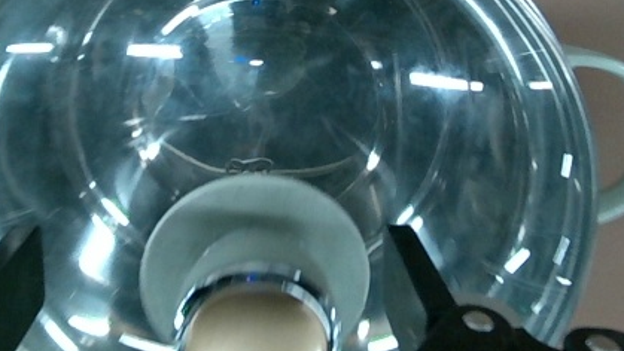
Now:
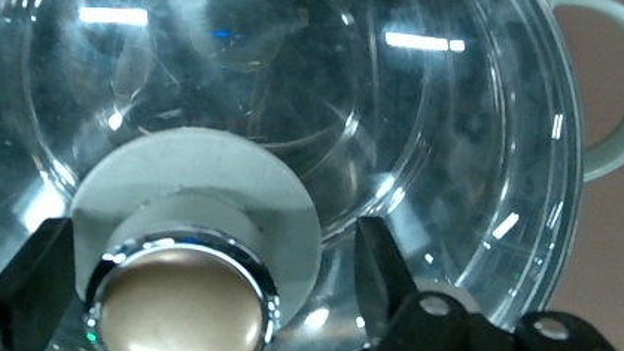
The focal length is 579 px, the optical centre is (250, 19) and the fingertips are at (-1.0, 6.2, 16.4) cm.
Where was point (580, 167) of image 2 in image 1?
[594, 212]
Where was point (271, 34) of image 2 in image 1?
[301, 72]
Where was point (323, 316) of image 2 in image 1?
[366, 328]
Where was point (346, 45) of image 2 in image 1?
[369, 84]
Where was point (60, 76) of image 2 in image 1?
[107, 102]
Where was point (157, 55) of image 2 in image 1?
[194, 88]
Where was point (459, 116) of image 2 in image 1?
[475, 154]
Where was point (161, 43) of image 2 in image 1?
[199, 78]
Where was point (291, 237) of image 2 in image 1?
[342, 265]
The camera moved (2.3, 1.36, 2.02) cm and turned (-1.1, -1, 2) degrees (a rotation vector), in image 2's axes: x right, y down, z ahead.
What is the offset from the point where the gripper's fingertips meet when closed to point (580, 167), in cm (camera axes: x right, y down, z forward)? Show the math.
Match in image 1: (594, 212)
Lens distortion: small, but the parallax is too slight for a reliable depth
Depth ≈ 17.9 cm
Right of the camera = (x - centre x) × depth / focal length = (580 - 250) × 17.9 / 579 = 10.2 cm
Down from the camera = (y - centre y) × depth / focal length = (167 - 19) × 17.9 / 579 = 4.6 cm
From the fingertips = (right, down, depth) - fingertips = (10.2, 4.6, 17.9) - (-1.0, 6.2, 16.4) = (11.2, -1.6, 1.5) cm
Would closing now pinch that exact spot? no
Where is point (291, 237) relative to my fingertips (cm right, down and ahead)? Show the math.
Match in image 1: (342, 265)
Lens distortion: small
Without the rotation = (342, 265) rotated by (1.1, 1, -2) degrees = (360, 249)
Parallax in x = 360 - 291 = 69 px
Pixels from centre = 360 - 250 = 110 px
Depth = (focal length × move right - pixels from centre × move ahead) / parallax = (579 × 2.3 - 110 × 2.02) / 69 = (1331.7 - 222.2) / 69 = 1109.5 / 69 = 16.1 cm
Right of the camera = (x - centre x) × depth / focal length = (291 - 250) × 16.1 / 579 = 1.1 cm
Down from the camera = (y - centre y) × depth / focal length = (237 - 19) × 16.1 / 579 = 6.1 cm
From the fingertips = (right, down, depth) - fingertips = (1.1, 6.1, 16.1) - (-1.0, 6.2, 16.4) = (2.1, -0.1, -0.3) cm
Would closing now pinch that exact spot? maybe
